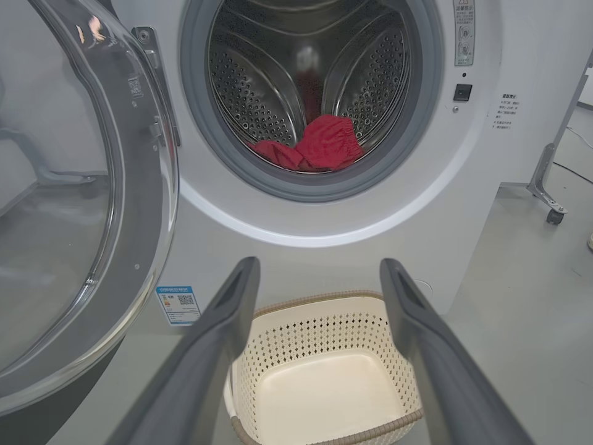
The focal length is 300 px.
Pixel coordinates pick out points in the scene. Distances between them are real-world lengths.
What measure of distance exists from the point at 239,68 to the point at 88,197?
50.8cm

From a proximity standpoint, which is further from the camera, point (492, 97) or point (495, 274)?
point (495, 274)

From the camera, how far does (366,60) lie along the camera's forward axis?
597 mm

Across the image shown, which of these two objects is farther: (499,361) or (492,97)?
(499,361)

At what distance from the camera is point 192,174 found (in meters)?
0.443

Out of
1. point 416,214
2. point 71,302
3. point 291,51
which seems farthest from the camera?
point 291,51

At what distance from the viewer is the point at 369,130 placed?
0.475 m

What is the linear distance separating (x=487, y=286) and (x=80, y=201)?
2.632 ft

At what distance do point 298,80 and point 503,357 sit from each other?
73.0cm

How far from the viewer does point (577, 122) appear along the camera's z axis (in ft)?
6.271

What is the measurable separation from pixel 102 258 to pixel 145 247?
0.135 ft

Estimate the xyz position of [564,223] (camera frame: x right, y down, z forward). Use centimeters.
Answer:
(90.2, 0.5, 91.9)

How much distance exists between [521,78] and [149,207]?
0.445 metres

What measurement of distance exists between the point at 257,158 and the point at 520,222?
3.068 feet

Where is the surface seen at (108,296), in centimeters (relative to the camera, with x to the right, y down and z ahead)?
(-16.1, 6.4, 27.3)

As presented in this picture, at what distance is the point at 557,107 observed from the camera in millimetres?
861

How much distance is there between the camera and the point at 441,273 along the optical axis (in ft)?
1.727

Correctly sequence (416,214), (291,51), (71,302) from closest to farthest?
(71,302)
(416,214)
(291,51)

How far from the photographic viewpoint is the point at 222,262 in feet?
1.677

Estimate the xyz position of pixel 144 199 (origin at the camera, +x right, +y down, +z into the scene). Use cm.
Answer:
(-13.9, -2.0, 29.2)

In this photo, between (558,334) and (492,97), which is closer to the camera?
(492,97)

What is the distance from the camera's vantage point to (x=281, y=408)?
1.585 ft

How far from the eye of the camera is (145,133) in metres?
0.270
